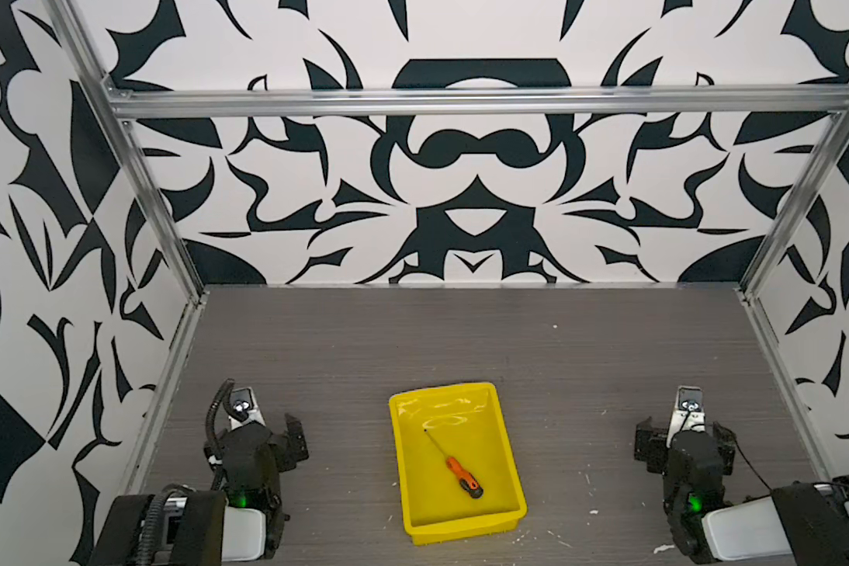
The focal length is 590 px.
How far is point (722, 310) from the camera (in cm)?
124.0
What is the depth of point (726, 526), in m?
0.665
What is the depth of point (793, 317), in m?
1.143
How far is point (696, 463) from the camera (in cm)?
72.7
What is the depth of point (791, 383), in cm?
114.1
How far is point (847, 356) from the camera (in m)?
0.994
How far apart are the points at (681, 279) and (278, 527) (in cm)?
97.0
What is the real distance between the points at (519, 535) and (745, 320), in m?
0.686
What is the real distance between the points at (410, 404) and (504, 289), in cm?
39.8
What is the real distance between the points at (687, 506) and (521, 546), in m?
0.260
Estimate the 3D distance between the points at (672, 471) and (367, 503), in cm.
46.3
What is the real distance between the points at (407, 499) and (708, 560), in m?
0.403
